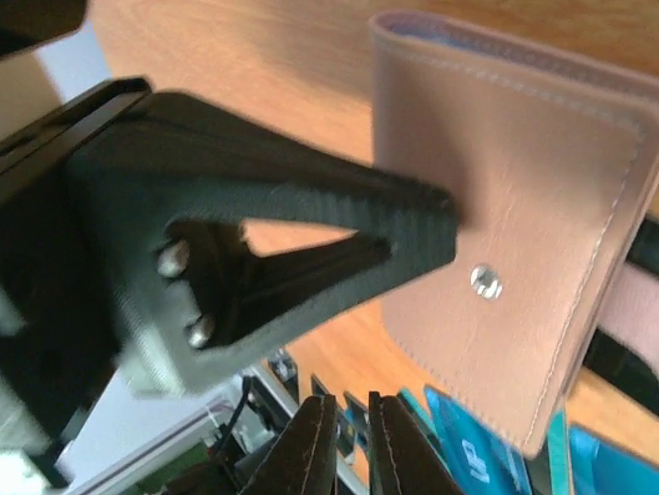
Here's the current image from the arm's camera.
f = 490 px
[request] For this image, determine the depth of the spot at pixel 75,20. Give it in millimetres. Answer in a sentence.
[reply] The spot at pixel 75,20 appears at a camera distance of 111 millimetres.
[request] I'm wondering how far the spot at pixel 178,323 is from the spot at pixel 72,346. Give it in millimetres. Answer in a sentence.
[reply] The real-world distance between the spot at pixel 72,346 and the spot at pixel 178,323 is approximately 22 millimetres.
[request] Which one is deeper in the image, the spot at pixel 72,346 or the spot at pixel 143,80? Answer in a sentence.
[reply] Given the spot at pixel 143,80 and the spot at pixel 72,346, the farther one from the lens is the spot at pixel 143,80.
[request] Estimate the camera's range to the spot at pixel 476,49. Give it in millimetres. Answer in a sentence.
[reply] From the viewpoint of this photo, the spot at pixel 476,49 is 107 millimetres away.
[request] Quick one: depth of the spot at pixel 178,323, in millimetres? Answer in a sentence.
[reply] The spot at pixel 178,323 lies at roughly 113 millimetres from the camera.
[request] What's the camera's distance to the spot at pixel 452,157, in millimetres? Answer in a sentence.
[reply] The spot at pixel 452,157 is at a depth of 116 millimetres.
